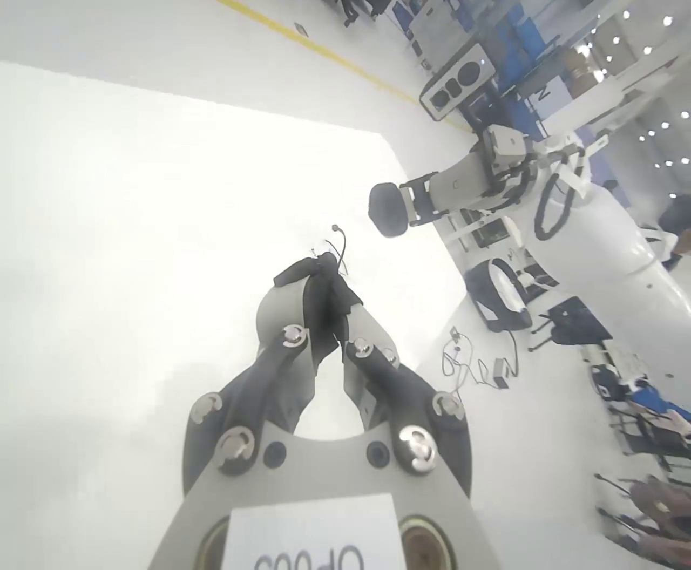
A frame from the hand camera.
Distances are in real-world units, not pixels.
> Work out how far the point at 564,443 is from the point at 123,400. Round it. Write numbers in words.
three hundred eighty-five centimetres
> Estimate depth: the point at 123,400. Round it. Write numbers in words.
twenty-two centimetres
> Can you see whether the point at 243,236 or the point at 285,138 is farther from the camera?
the point at 285,138
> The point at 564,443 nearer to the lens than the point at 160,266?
no
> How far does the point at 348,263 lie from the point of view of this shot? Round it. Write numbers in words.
forty-eight centimetres
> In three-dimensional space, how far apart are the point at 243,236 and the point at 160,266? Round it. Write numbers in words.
eleven centimetres
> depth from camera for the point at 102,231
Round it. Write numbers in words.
twenty-five centimetres
